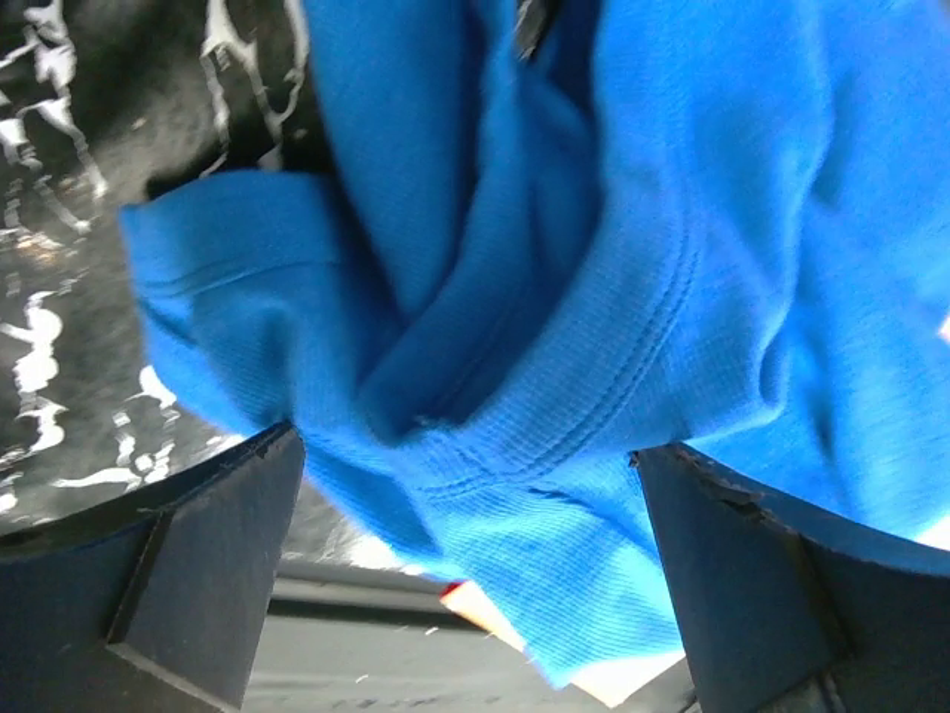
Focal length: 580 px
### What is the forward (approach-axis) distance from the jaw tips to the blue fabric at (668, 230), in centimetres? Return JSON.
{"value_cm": 2.3}

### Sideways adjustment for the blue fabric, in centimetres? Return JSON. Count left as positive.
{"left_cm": -4.4}

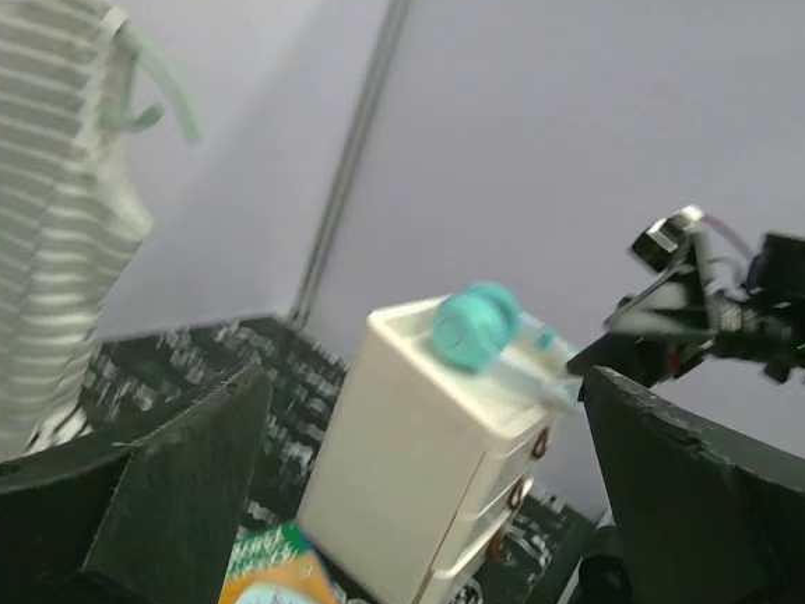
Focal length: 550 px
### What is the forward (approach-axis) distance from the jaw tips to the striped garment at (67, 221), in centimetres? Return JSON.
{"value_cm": 23.6}

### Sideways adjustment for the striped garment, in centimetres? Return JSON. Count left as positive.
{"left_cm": 28.7}

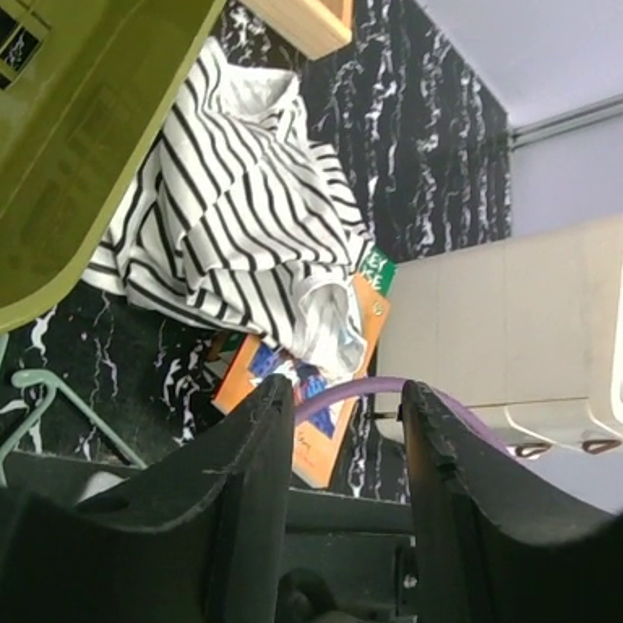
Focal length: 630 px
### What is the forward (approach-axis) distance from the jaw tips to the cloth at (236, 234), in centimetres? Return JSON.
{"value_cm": 26.3}

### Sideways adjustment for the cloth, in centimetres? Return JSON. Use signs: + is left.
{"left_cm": 9.0}

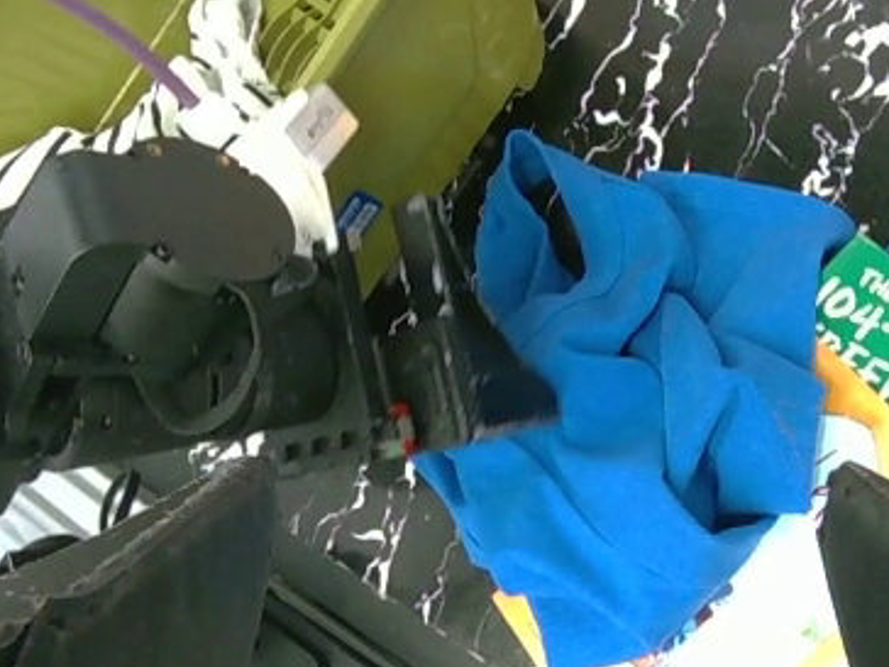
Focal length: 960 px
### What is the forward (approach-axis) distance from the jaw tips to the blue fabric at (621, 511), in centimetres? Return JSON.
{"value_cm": 12.4}

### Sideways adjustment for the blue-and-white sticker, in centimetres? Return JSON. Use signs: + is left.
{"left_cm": 9.8}

